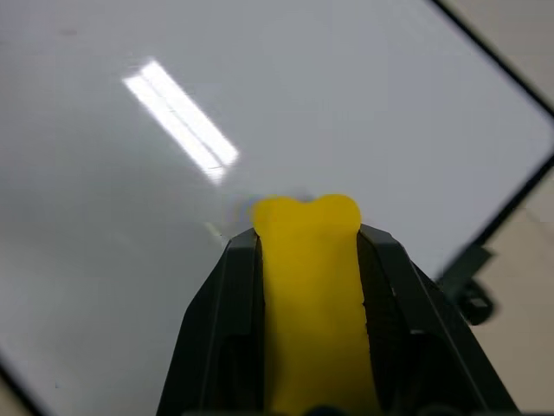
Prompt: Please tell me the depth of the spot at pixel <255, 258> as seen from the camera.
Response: approximately 7.9 cm

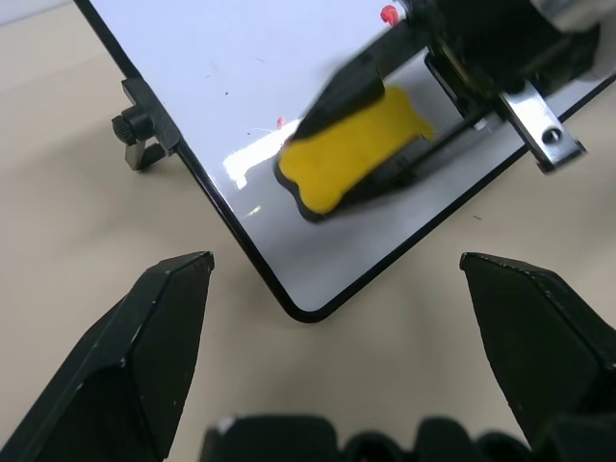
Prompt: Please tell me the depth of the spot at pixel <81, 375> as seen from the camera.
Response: approximately 5.7 cm

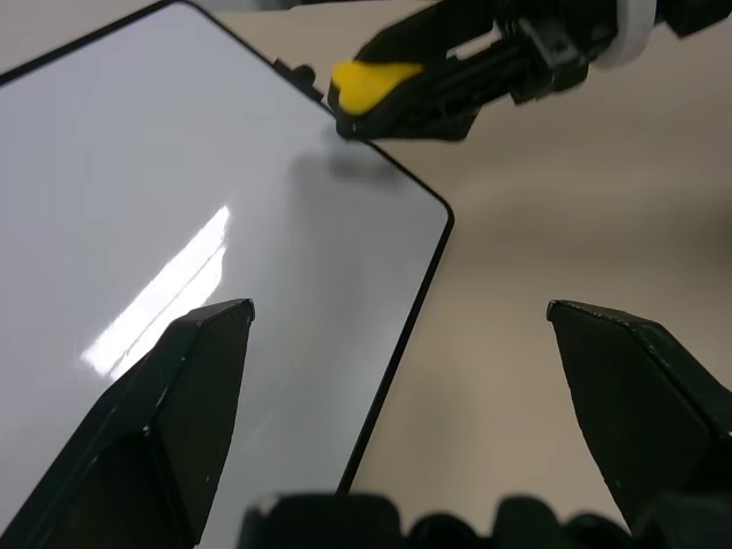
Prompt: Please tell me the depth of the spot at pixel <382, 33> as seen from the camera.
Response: approximately 19.6 cm

